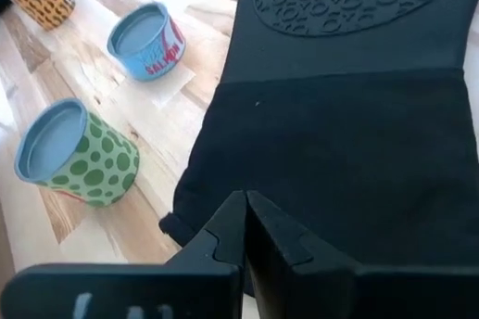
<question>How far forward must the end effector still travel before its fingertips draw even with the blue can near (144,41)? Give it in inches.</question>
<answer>8in.</answer>
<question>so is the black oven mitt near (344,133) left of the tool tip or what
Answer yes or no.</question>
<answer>No.</answer>
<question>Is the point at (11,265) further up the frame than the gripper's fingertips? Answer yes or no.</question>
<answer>No.</answer>
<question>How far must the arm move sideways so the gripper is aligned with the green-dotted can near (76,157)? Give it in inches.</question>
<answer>Left by 4in.</answer>
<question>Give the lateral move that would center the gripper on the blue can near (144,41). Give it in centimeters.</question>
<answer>Left by 8cm.</answer>
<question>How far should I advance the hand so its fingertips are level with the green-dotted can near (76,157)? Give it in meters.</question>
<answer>0.08m.</answer>
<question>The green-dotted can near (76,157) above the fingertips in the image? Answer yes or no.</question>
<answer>Yes.</answer>
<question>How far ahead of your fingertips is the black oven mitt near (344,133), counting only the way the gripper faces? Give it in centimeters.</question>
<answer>6cm.</answer>
